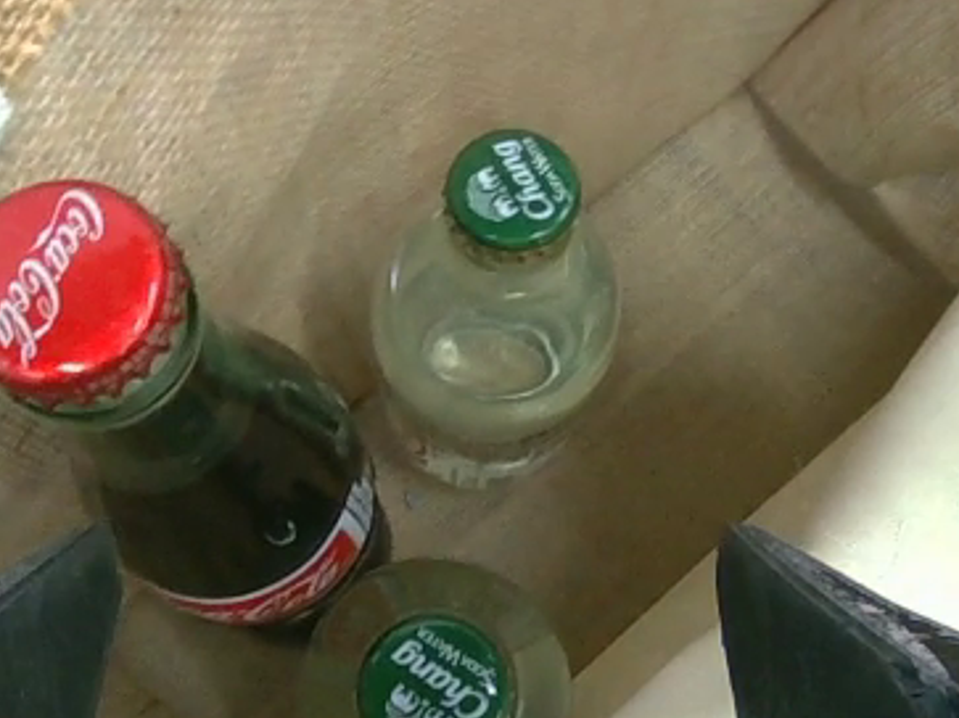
To keep away from the beverage @ (497, 294), should the gripper head left or head right?
Left.
Pretend the robot grabs the dark red-labelled bottle @ (220, 455) and brings it to the beverage @ (497, 294). Does the gripper carry it left or right in the frame?
Right.
Tell me whether the dark red-labelled bottle @ (220, 455) needs to go down or up in the image to reach the beverage @ (497, 294).
Up.
